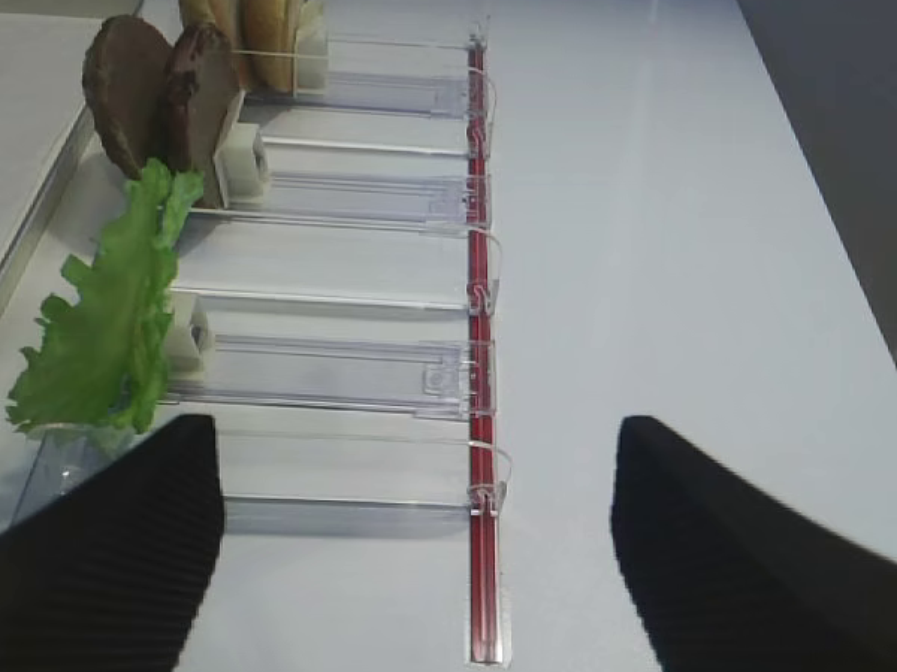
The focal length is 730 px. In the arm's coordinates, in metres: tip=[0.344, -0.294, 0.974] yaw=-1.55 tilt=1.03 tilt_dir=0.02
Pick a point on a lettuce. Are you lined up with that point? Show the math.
Lettuce: at (112, 317)
Going straight down, the gripper lands at: (416, 668)
Gap right in the image ≈ -0.108 m
Gap up in the image ≈ 0.098 m
Image right, in the arm's axes = (cos(yaw), sin(yaw)) = (cos(-1.55), sin(-1.55)) = (0.021, -1.000)
Image up, in the arm's axes = (-sin(yaw), cos(yaw)) = (1.000, 0.021)
Move = gap right × image right + gap up × image up = -0.108 × (0.021, -1.000) + 0.098 × (1.000, 0.021) = (0.096, 0.110) m
Goal = tip + move = (0.344, -0.294) + (0.096, 0.110) = (0.440, -0.184) m
Distance to move = √(0.096² + 0.110²) = 0.146 m
Lined up (within 0.02 m)? 0.146 ≥ 0.02, so no
